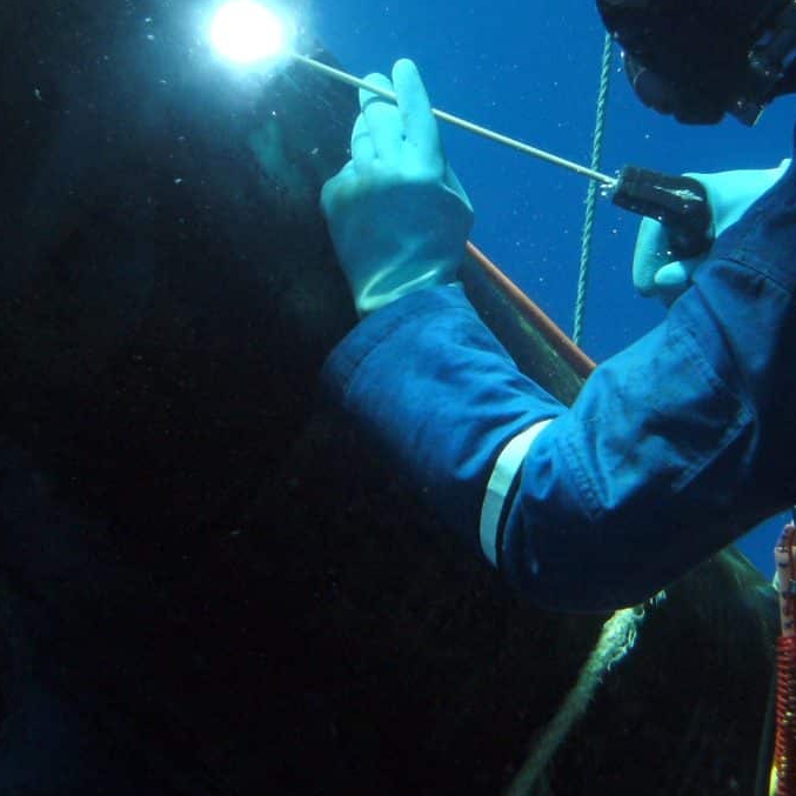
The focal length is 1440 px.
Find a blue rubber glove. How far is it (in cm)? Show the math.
Pixel: (395, 195)
Endpoints: (394, 301), (399, 59)
Size in the image = sqrt((399 - 394)**2 + (301 - 59)**2) = 242 px
Physical size ~ 17.4 cm
Distance = focal length * physical size / size in the image = 1440 * 17.4 / 242 = 103.5 cm
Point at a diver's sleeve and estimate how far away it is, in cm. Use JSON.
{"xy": [582, 457], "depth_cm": 89.2}
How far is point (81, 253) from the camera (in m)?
0.822
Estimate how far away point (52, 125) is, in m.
0.811
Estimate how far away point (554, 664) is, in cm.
105.7
